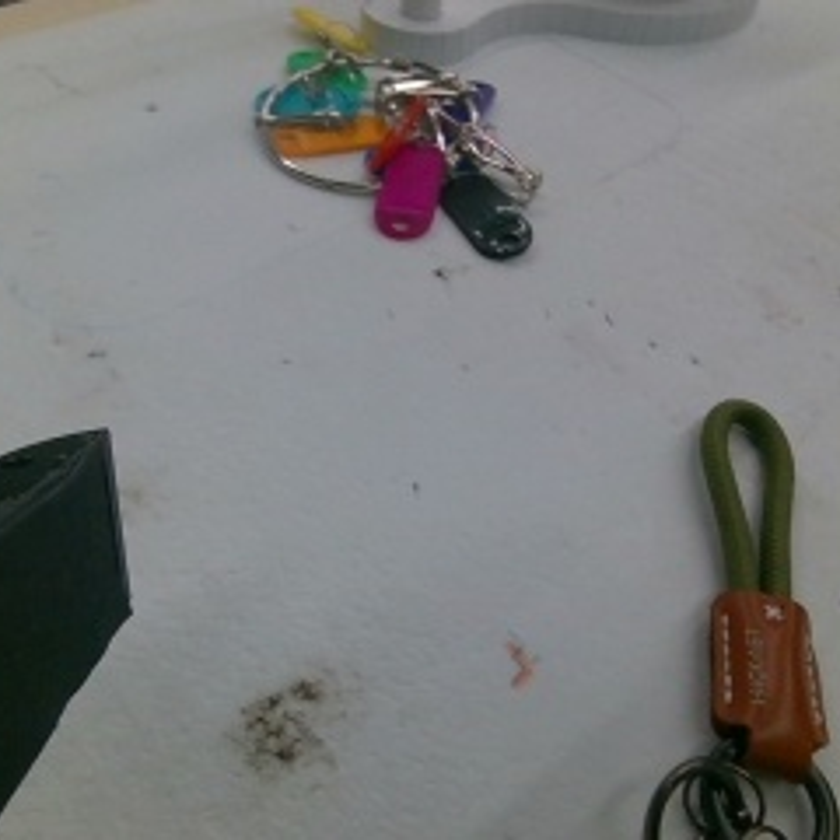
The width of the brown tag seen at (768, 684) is 2.2 centimeters.
